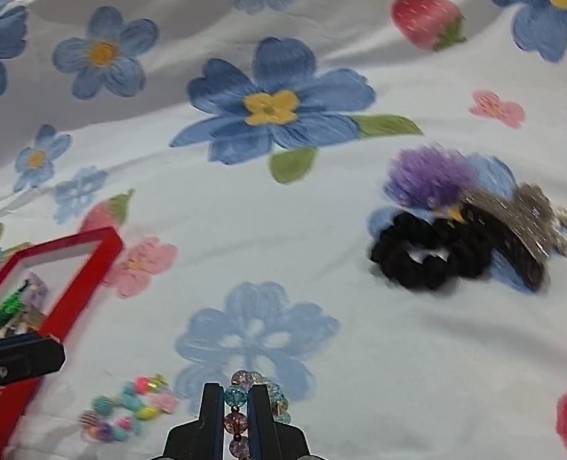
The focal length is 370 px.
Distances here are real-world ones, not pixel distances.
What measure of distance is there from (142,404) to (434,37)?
584mm

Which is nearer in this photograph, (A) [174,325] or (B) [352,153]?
(A) [174,325]

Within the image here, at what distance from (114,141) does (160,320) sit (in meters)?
0.398

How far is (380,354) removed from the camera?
0.204 meters

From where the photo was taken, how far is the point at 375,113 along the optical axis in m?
0.456

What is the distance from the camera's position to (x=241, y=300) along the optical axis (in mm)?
265

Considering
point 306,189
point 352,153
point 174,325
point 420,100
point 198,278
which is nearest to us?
point 174,325

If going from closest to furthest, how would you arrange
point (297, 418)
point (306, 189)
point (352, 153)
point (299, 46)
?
1. point (297, 418)
2. point (306, 189)
3. point (352, 153)
4. point (299, 46)

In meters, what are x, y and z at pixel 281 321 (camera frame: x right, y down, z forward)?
(-0.001, 0.060, 0.242)

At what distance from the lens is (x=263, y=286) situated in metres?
0.271

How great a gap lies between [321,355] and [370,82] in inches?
16.44

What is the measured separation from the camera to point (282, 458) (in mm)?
73

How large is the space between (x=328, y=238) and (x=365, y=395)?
0.446 feet

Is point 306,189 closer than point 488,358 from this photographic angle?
No

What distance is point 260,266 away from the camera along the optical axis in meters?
0.288

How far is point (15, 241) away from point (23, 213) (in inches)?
2.87

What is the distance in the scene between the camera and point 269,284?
0.271m

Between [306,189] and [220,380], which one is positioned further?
[306,189]

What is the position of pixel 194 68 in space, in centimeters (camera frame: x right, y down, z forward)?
(-12.8, -25.9, 53.2)

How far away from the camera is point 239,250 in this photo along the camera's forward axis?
0.309 metres

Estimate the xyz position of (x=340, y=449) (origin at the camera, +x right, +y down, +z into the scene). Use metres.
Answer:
(0.032, 0.108, 0.161)

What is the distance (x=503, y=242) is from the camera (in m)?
0.232

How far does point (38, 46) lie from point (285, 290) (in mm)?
597
